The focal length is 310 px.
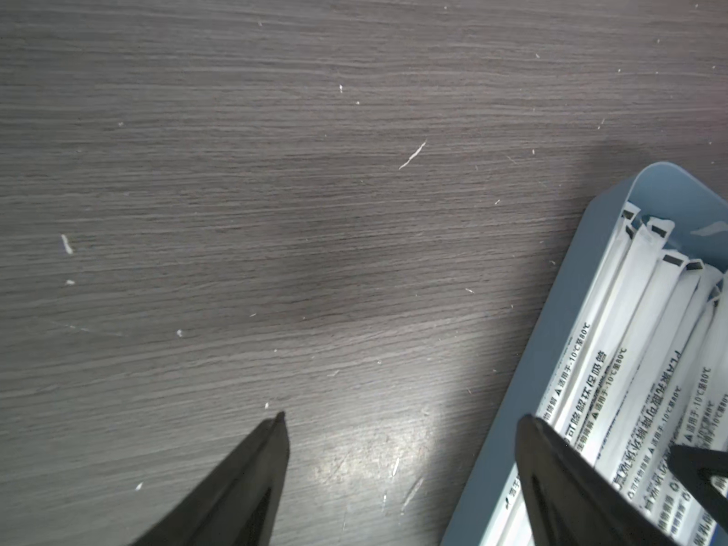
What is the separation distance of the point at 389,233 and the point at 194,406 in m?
0.134

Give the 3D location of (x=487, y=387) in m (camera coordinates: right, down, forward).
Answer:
(0.077, 0.066, 0.184)

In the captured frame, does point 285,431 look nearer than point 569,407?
Yes

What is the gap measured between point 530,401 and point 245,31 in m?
0.248

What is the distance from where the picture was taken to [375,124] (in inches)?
7.24

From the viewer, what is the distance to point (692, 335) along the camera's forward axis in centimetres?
18.7

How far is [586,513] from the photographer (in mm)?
55

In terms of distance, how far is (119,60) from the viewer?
173 millimetres

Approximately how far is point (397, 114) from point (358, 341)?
5.11 inches

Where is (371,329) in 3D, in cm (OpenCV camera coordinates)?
(0.6, 3.0, 17.9)

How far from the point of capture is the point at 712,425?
18.5cm

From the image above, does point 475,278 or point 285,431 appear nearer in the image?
point 285,431

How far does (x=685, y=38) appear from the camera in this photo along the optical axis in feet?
0.681

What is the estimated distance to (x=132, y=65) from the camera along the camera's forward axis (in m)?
0.173

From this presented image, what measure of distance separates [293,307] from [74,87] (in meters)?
0.152

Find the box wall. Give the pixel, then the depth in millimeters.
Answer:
(495, 426), 177 millimeters

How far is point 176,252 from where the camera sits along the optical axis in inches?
6.76

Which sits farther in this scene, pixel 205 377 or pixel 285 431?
pixel 205 377
